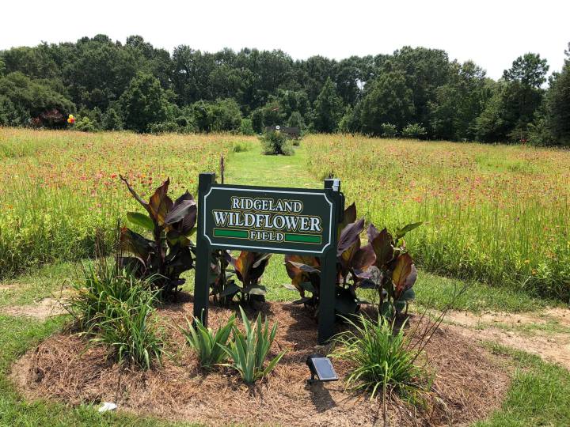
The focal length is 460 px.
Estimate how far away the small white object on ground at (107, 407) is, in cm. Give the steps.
Opposite edges: (98, 409), (117, 406)
Real size ≈ 11.0 cm
Size in pixels = √((117 − 98)² + (409 − 406)²) = 19 px
Distance from the camera = focal length × real size ÷ size in pixels = 460 × 11.0 ÷ 19 = 266.3 cm
